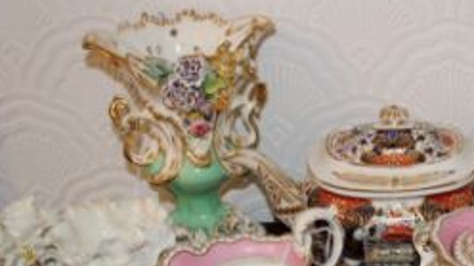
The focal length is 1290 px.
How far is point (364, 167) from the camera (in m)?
1.123
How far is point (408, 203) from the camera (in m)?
1.116
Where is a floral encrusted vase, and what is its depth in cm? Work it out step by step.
Pixel: (188, 106)
Opposite edges: (174, 16), (205, 236)
Apparent span = sqrt((205 - 174)^2 + (236 - 16)^2) = 222 px
True span: about 19.4 cm
Depth = focal length * true span / apparent span = 1290 * 19.4 / 222 = 112.7 cm
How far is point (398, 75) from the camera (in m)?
1.261
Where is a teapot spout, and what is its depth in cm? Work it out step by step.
Pixel: (270, 182)
Opposite edges: (236, 152), (301, 211)
Apparent span = sqrt((301 - 236)^2 + (211 - 152)^2) = 88 px
True span: about 7.9 cm
Depth = focal length * true span / apparent span = 1290 * 7.9 / 88 = 115.8 cm
